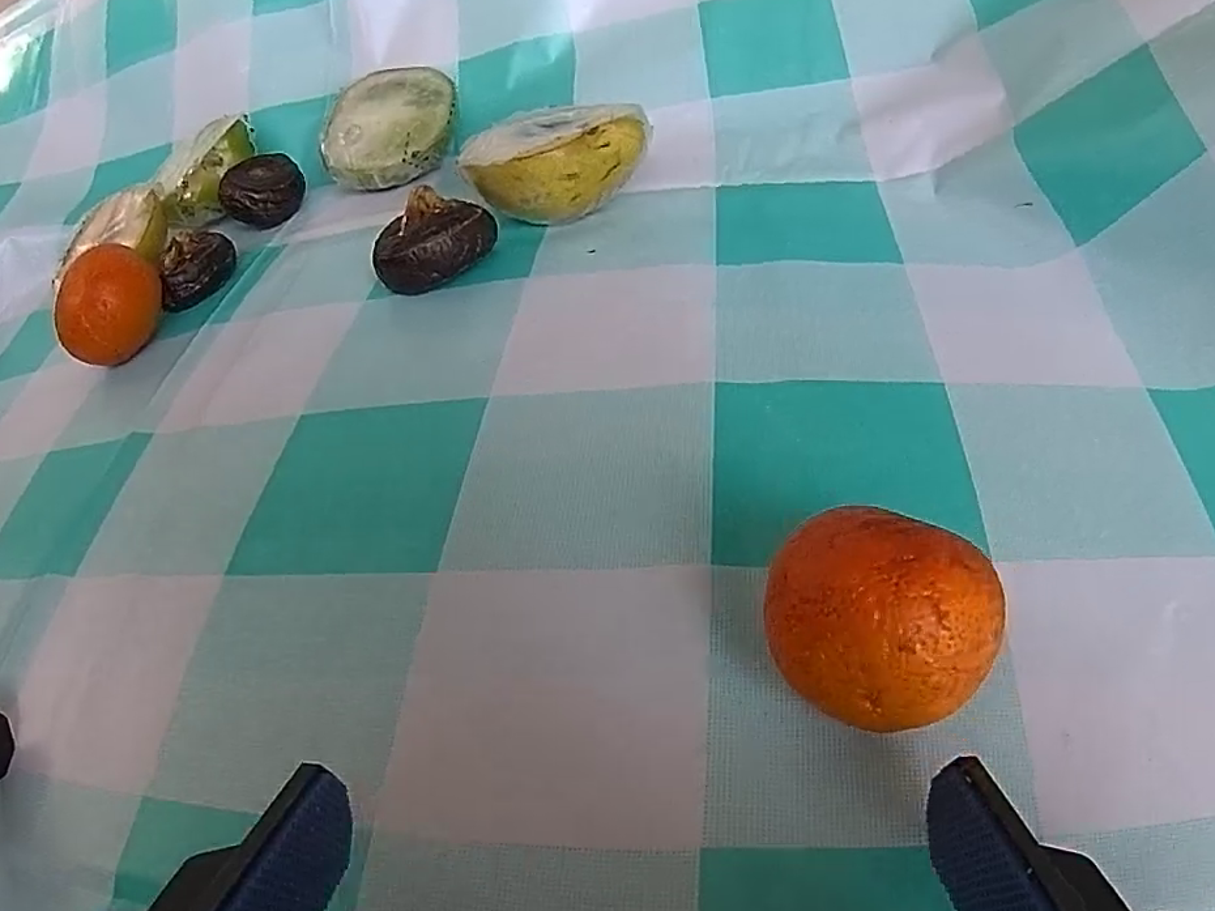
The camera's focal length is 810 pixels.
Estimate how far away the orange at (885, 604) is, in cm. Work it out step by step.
Real size ≈ 3.2 cm
Edge pixels: (845, 721), (915, 520)
Apparent size = √((915 - 845)² + (721 - 520)²) = 213 px
Distance = focal length · real size / apparent size = 810 · 3.2 / 213 = 12.2 cm
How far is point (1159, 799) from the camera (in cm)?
11.5
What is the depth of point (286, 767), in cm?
14.1
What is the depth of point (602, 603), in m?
0.156
